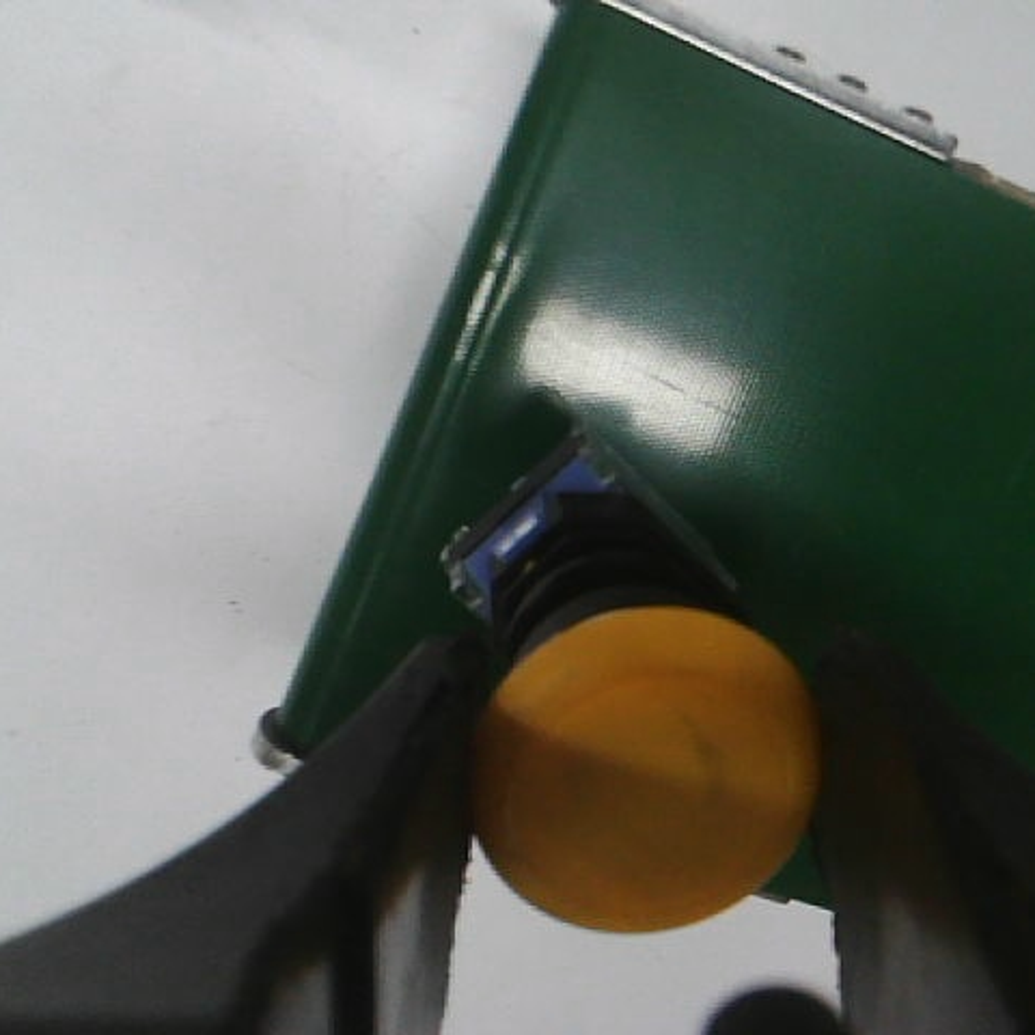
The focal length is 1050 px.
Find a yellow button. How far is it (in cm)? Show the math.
Pixel: (645, 775)
Endpoints: (475, 768), (818, 768)
Apparent size = 818 - 475 = 343 px
Actual size ≈ 3.7 cm
Distance = focal length · actual size / apparent size = 1050 · 3.7 / 343 = 11.3 cm
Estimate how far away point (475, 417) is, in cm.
19.6
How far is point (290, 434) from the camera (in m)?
0.26
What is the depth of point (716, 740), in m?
0.11
